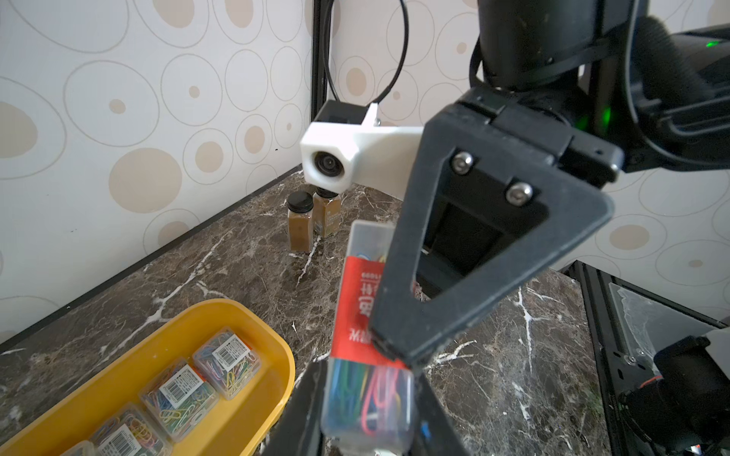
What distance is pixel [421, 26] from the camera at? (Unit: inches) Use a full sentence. Pixel [421, 26] appears at a camera distance of 20.4 inches.
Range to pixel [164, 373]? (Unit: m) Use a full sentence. From the lens, pixel [164, 373] is about 0.293 meters away.
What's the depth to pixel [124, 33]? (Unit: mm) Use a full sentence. The z-distance from the camera to pixel [124, 33] is 329 millimeters.
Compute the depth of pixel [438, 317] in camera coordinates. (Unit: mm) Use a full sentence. The camera is separated from pixel [438, 317] by 68 millimeters.
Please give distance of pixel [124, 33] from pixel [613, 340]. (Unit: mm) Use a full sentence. The distance of pixel [124, 33] from pixel [613, 340] is about 870 millimeters.
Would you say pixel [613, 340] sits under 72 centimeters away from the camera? yes
